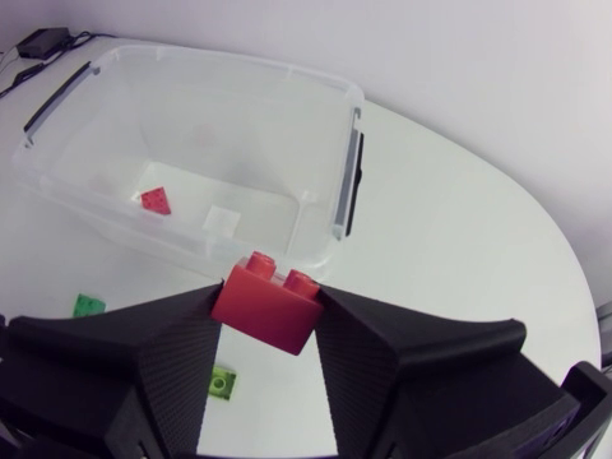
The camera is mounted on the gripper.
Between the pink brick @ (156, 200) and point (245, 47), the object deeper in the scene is point (245, 47).
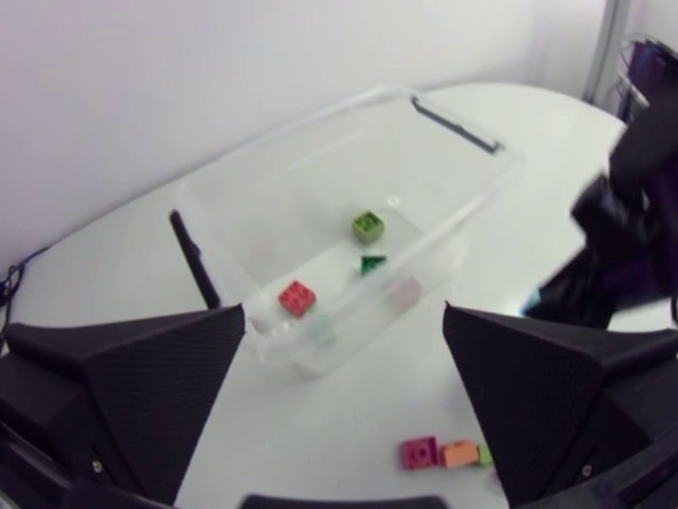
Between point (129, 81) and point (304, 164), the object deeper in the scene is point (129, 81).
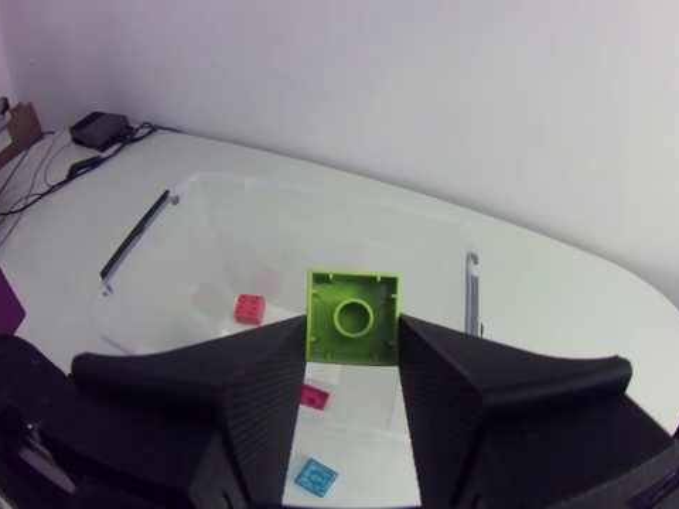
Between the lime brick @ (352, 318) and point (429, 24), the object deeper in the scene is point (429, 24).
